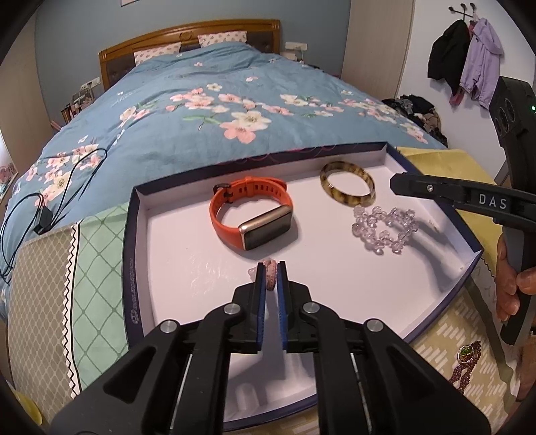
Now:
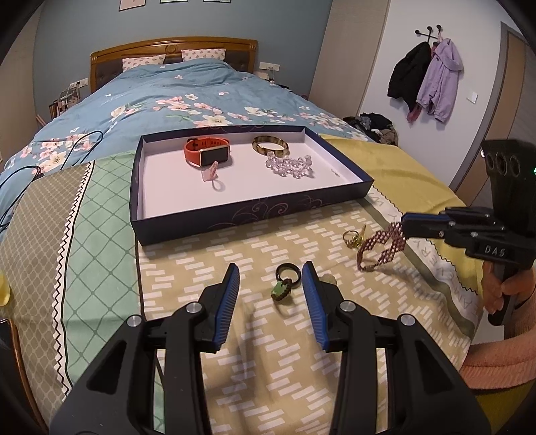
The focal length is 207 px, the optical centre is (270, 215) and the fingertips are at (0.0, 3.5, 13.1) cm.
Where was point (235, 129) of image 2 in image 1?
[291, 156]
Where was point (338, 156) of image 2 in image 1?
[441, 202]
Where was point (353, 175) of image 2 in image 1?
[459, 238]
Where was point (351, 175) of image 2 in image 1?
[456, 237]
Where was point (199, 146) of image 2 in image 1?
[235, 196]
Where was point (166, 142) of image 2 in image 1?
[178, 191]
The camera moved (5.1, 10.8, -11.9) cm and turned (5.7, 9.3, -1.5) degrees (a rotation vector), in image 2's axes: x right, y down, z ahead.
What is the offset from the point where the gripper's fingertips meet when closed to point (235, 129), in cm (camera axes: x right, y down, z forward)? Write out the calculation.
Same point in image 1: (291, 156)
Lens distortion: too large to triangulate
Estimated depth ≈ 32.2 cm
Right of the camera ≈ -5.9 cm
Down from the camera ≈ -14.3 cm
From the fingertips = (right, down, depth) - fingertips = (-5.9, -14.3, 32.2) - (0.0, 3.5, 13.1) = (-5.9, -17.8, 19.1) cm
Would closing now pinch that exact spot? no
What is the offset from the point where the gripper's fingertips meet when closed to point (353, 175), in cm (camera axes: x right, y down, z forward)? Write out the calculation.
Same point in image 1: (459, 238)
Lens distortion: too large to triangulate
Estimated depth ≈ 30.2 cm
Right of the camera ≈ 13.0 cm
Down from the camera ≈ -6.2 cm
From the fingertips = (right, down, depth) - fingertips = (13.0, -6.2, 30.2) - (0.0, 3.5, 13.1) = (13.0, -9.7, 17.1) cm
Would closing now pinch that exact spot? no
